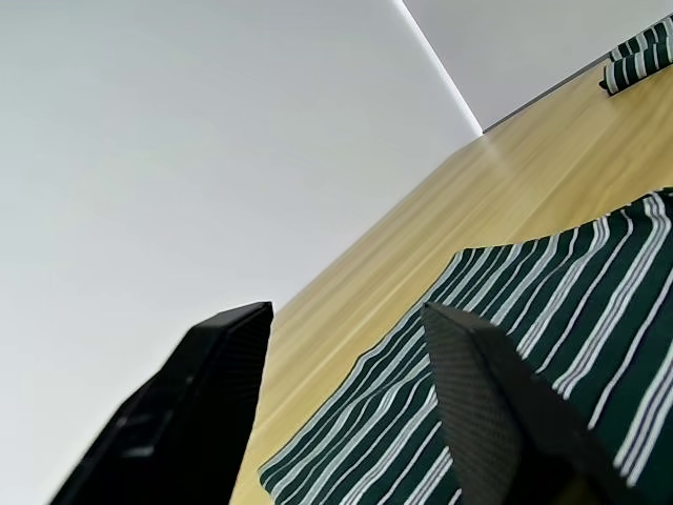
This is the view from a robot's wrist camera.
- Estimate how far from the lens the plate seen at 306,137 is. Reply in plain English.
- I don't see a plate.
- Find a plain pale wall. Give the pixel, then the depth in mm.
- 210,126, 648 millimetres
